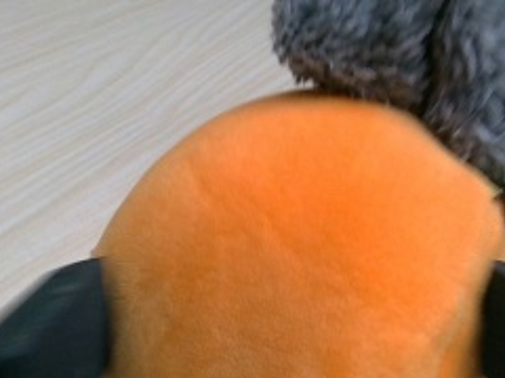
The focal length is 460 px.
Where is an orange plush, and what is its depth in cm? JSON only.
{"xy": [299, 292], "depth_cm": 8.1}
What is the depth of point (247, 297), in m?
0.083
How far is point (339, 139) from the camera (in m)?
0.089
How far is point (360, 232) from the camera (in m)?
0.082
